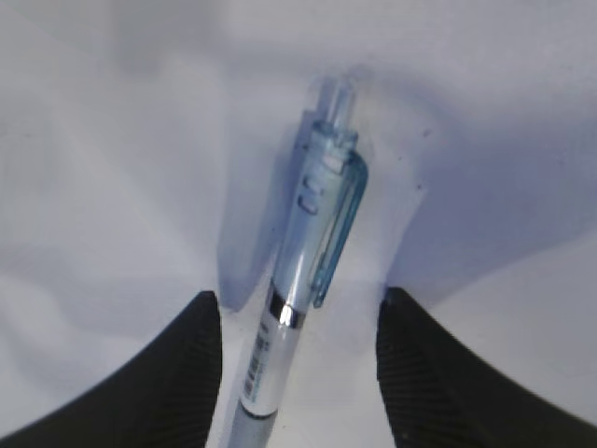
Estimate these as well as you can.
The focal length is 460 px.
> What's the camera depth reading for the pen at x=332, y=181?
4.0 inches.
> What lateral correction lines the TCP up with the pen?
0.3 inches to the right.
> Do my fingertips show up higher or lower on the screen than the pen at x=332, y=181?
Lower.
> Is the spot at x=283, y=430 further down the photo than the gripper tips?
Yes.
